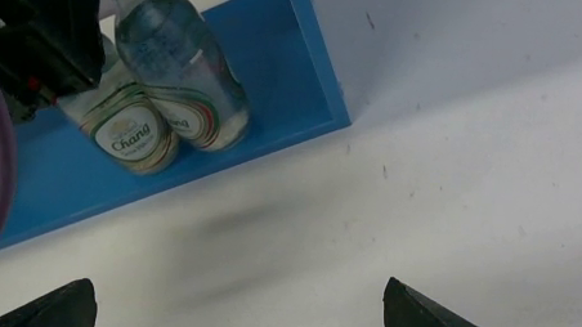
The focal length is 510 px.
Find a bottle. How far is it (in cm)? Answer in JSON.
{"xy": [165, 44], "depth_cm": 32.8}
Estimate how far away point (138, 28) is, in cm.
32.3
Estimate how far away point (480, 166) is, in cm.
35.0
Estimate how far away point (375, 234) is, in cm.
35.5
